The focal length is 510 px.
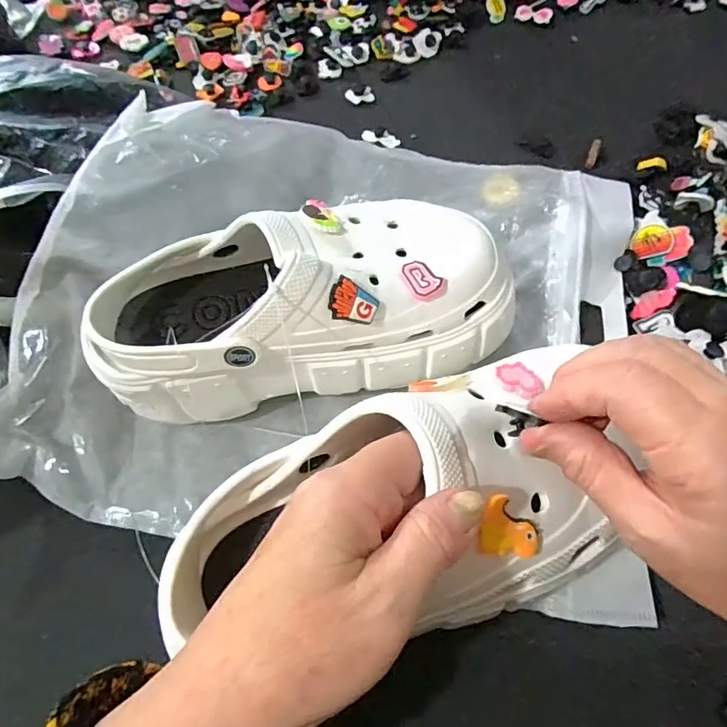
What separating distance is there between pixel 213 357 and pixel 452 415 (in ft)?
0.418

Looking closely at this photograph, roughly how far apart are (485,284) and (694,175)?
0.799 feet

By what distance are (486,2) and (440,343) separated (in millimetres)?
439

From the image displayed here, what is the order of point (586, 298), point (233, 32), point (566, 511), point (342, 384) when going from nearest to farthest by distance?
point (566, 511) → point (342, 384) → point (586, 298) → point (233, 32)

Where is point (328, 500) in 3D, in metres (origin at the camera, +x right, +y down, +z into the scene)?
(-0.011, 0.044, 0.162)

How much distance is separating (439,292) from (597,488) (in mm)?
130

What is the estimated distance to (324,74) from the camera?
49.2 cm

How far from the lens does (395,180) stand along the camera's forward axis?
15.42 inches

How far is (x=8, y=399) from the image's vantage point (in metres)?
0.298

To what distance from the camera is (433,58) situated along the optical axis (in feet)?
1.641

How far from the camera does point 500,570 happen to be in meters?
0.205

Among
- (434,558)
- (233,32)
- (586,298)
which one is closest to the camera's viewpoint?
(434,558)

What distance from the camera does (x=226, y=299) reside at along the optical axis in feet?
1.003

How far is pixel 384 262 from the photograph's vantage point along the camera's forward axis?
28.3 centimetres

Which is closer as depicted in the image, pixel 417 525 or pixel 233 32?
pixel 417 525

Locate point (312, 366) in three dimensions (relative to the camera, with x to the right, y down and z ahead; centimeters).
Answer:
(-2.9, 0.2, 29.0)

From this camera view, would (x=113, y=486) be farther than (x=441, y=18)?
No

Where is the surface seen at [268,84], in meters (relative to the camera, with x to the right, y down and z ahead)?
(-0.091, -0.267, 0.486)

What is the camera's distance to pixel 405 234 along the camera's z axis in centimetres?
29.9

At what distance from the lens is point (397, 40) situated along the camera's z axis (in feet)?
1.658

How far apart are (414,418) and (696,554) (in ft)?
0.335

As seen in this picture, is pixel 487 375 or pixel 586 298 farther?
pixel 586 298

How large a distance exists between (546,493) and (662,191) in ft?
0.978
